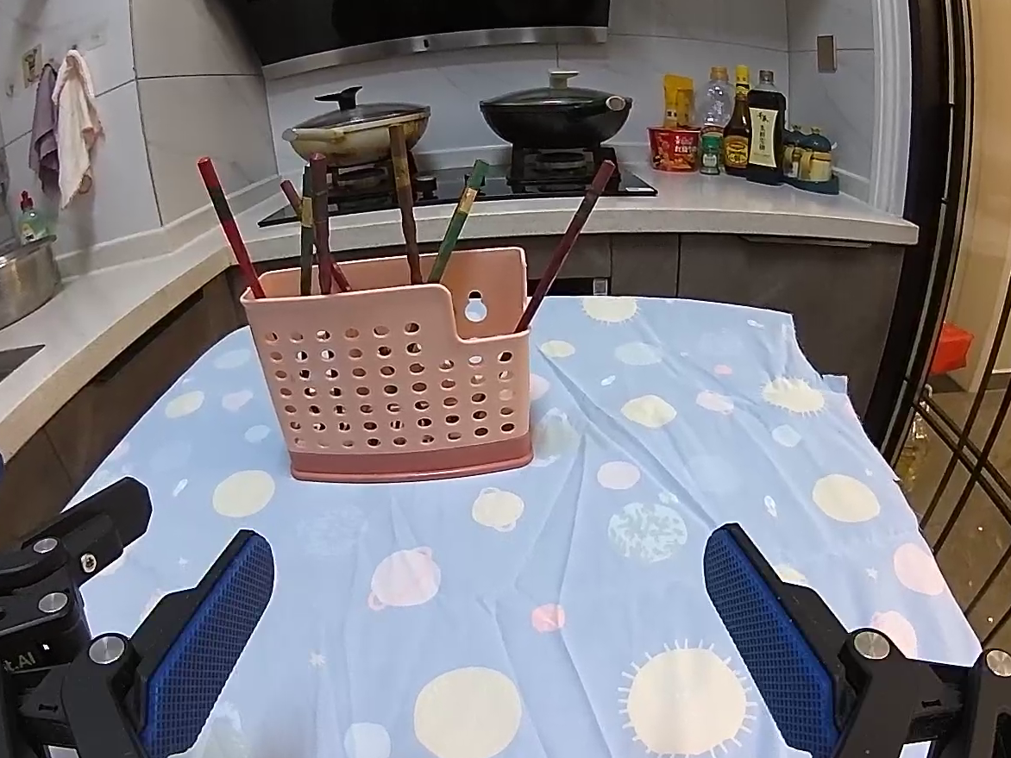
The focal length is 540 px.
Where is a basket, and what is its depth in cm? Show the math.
Location: (389, 380)
Edges: (266, 380), (528, 357)
Size in the image = √((528 - 266)² + (380 - 357)²) = 263 px
True size ≈ 17.8 cm
Depth = focal length · true size / size in the image = 540 · 17.8 / 263 = 36.5 cm
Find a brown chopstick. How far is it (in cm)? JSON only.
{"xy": [605, 171], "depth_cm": 29.4}
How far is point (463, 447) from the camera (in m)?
0.373
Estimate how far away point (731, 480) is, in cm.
34.9
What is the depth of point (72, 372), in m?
0.487
